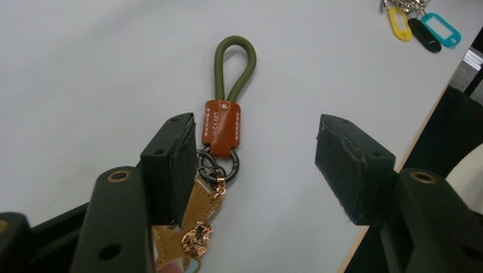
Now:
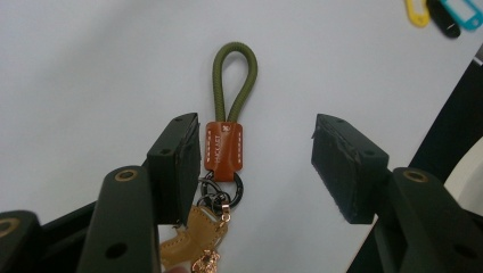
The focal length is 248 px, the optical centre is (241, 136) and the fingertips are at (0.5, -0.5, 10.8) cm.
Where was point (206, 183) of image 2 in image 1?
[203, 156]
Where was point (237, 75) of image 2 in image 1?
[237, 67]
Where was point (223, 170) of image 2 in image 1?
[221, 144]
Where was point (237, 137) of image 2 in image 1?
[235, 116]
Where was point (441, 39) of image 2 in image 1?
[424, 52]
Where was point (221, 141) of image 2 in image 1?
[220, 118]
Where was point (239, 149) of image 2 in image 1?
[237, 127]
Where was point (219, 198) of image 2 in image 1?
[215, 172]
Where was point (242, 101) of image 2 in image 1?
[241, 85]
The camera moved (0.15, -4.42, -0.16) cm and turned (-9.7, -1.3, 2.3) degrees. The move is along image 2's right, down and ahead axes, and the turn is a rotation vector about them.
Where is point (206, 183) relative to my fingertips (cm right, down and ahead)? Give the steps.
Match in image 1: (203, 156)
Lens distortion: small
Corrected for the turn = (203, 156) rotated by (9.7, 1.3, -2.3) degrees = (209, 115)
Disparity in y = 115 - 183 = -68 px
Pixels from centre = 115 - 136 = -21 px
Depth = (focal length * move down - pixels from centre * move ahead) / disparity = (248 * (-4.42) - (-21) * (-0.16)) / (-68) = (-1096.16 - 3.36) / (-68) = -1099.52 / (-68) = 16.2 cm
Right of the camera = (x - centre x) * depth / focal length = (206 - 241) * 16.2 / 248 = -2.3 cm
Down from the camera = (y - centre y) * depth / focal length = (183 - 136) * 16.2 / 248 = 3.1 cm
Offset = (right, down, depth) - fingertips = (-2.3, 3.1, 16.2) - (0.5, -0.5, 10.8) = (-2.8, 3.6, 5.4) cm
Would closing now pinch that exact spot? no
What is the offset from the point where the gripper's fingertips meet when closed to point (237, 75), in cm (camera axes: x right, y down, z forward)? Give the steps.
Match in image 1: (237, 67)
Lens distortion: small
Corrected for the turn = (237, 67) rotated by (9.7, 1.3, -2.3) degrees = (239, 19)
Disparity in y = 19 - 75 = -56 px
Pixels from centre = 19 - 136 = -117 px
Depth = (focal length * move down - pixels from centre * move ahead) / disparity = (248 * (-4.42) - (-117) * (-0.16)) / (-56) = (-1096.16 - 18.72) / (-56) = -1114.88 / (-56) = 19.9 cm
Right of the camera = (x - centre x) * depth / focal length = (237 - 241) * 19.9 / 248 = -0.3 cm
Down from the camera = (y - centre y) * depth / focal length = (75 - 136) * 19.9 / 248 = -4.9 cm
Offset = (right, down, depth) - fingertips = (-0.3, -4.9, 19.9) - (0.5, -0.5, 10.8) = (-0.8, -4.4, 9.1) cm
Would closing now pinch that exact spot? no
